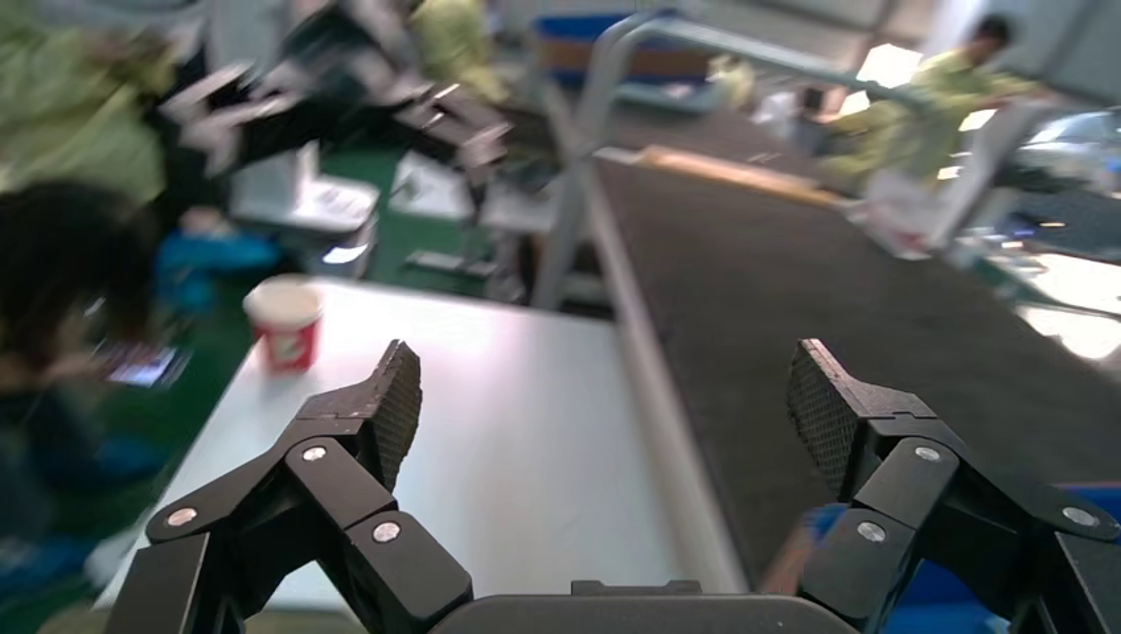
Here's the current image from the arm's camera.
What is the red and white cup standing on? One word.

Table

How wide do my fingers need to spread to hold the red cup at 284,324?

approx. 9.4 centimetres

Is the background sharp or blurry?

Blurry

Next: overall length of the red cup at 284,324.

approx. 14.0 centimetres

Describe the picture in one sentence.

A black two-fingered gripper is held open over a white table with a red and white paper cup, beside a long dark surface, with people in yellow-green clothing and robotic equipment in the blurry background.

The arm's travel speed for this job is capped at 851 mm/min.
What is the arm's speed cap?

851 mm/min

